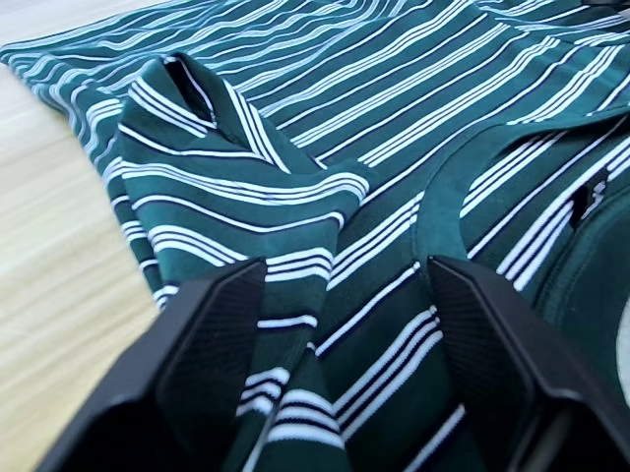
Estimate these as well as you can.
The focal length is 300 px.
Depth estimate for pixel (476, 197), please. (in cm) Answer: 13.1 cm
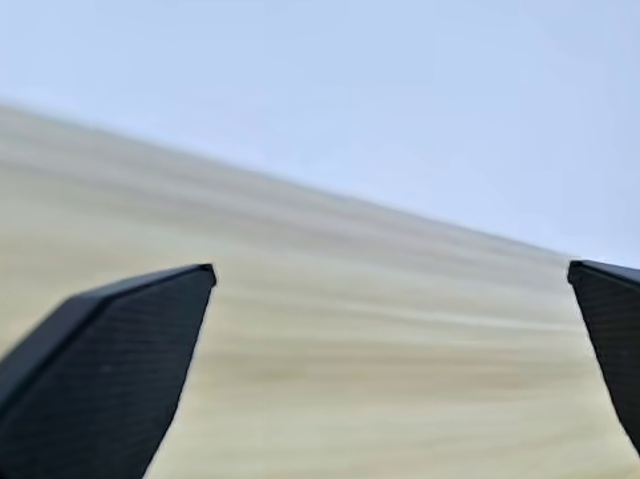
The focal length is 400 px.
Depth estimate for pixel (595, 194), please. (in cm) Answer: 74.5 cm
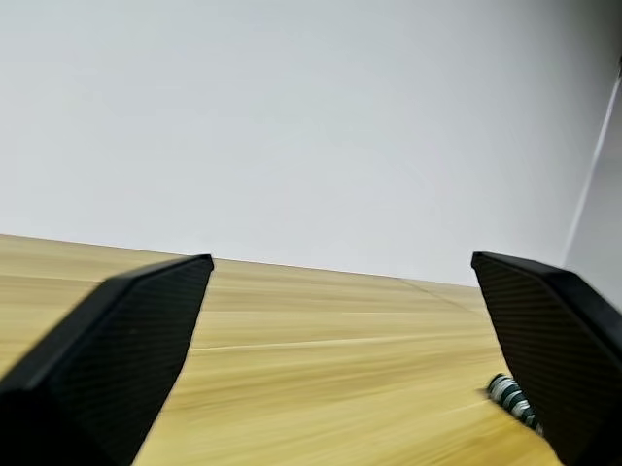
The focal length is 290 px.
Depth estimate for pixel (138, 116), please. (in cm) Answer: 53.8 cm
